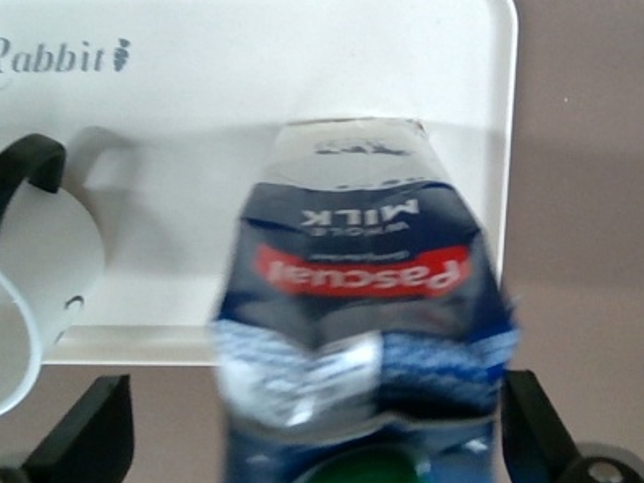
Horizontal and vertical move so the jaws point at the dark-blue milk carton at x=363, y=322, in centimeters? Answer in JSON. Count right and up as positive.
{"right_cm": 1.2, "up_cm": 2.5}
What is the distance between the camera and the dark-blue milk carton at x=363, y=322, in centimeters? Answer in JSON.
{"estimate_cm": 14.0}
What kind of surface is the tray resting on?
A plain brownish-grey surface
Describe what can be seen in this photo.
A blue and white Pascual whole milk carton with a red label and a green cap appears upside down in the view, between black gripper fingers. Behind it is a white tray with the word "Rabbit" partly visible, and a white mug with a black handle is at the left edge.
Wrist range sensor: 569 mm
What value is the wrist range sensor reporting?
The wrist range sensor is reporting 569 mm.
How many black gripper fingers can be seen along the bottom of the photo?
There are two black gripper fingers.
